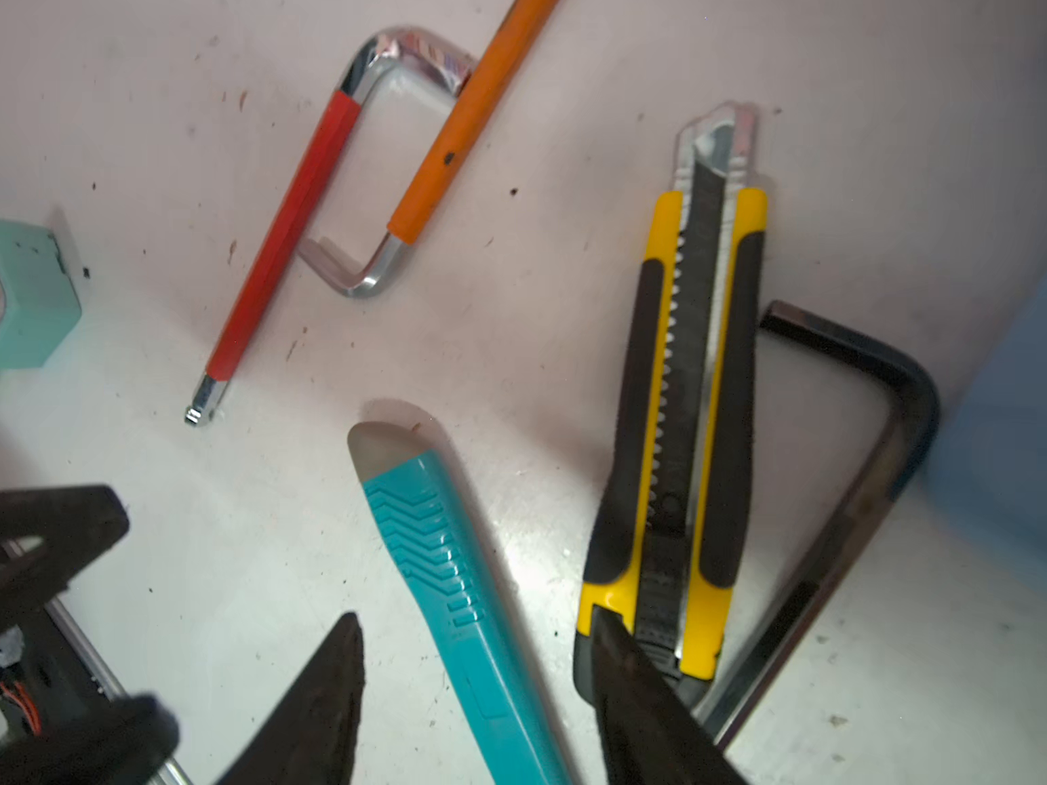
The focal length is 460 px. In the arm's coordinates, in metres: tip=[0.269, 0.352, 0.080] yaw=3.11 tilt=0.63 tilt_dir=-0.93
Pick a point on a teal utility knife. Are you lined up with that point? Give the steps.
Teal utility knife: pixel (442, 556)
Spot straight below the gripper: (544, 537)
Offset right in the picture ≈ -0.032 m
Offset up in the picture ≈ -0.006 m
Picture right, in the arm's axes = (cos(yaw), sin(yaw)) = (cos(3.11), sin(3.11)) = (-1.000, 0.032)
Picture up, in the arm's axes = (-sin(yaw), cos(yaw)) = (-0.032, -1.000)
Move = offset right × picture right + offset up × picture up = -0.032 × (-1.000, 0.032) + (-0.006) × (-0.032, -1.000) = (0.032, 0.005) m
Target = tip + move = (0.269, 0.352) + (0.032, 0.005) = (0.301, 0.357) m
Distance to move = √(0.032² + 0.005²) = 0.032 m
Lined up (within 0.02 m)? 0.032 ≥ 0.02, so no
